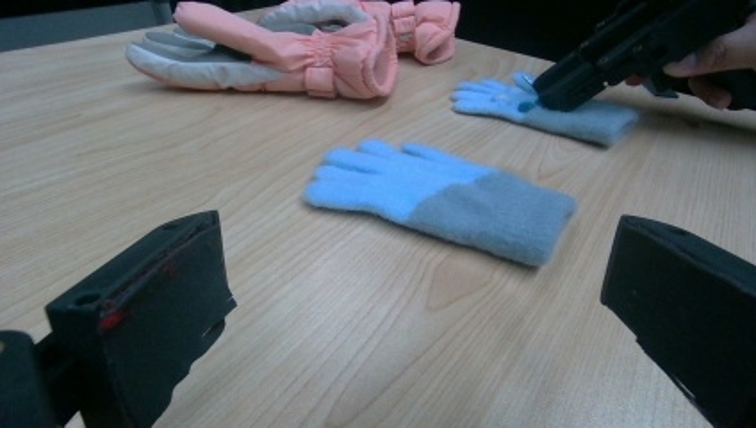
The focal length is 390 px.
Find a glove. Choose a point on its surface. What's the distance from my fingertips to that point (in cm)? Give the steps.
Where the fingertips would meet: at (411, 240), depth ≈ 11.4 cm
Glove: at (455, 200), depth ≈ 19.5 cm
Ahead = object depth - fingertip depth = 19.5 - 11.4 = 8.1 cm
Right of the fingertips ≈ 2.9 cm
Down from the fingertips ≈ -1.4 cm
Total distance = √(ahead² + right² + down²) = √(8.1² + 2.9² + (-1.4)²) = 8.7 cm
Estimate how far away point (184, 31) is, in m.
0.291
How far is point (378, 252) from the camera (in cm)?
18.2
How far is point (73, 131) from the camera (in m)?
0.257
